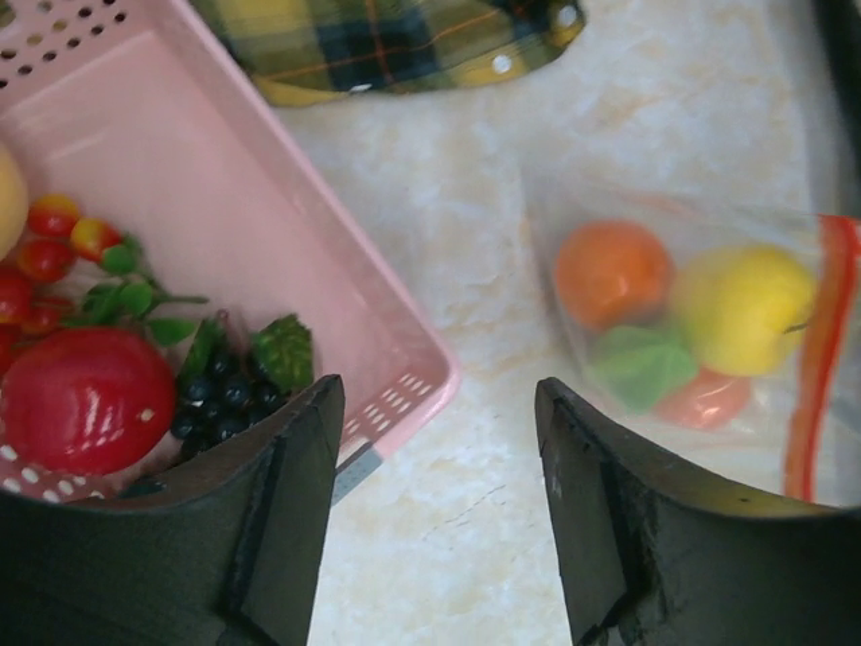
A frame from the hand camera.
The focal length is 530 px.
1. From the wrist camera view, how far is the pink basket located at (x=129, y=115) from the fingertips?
29.0 centimeters away.
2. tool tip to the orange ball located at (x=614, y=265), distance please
21.7 centimeters away.
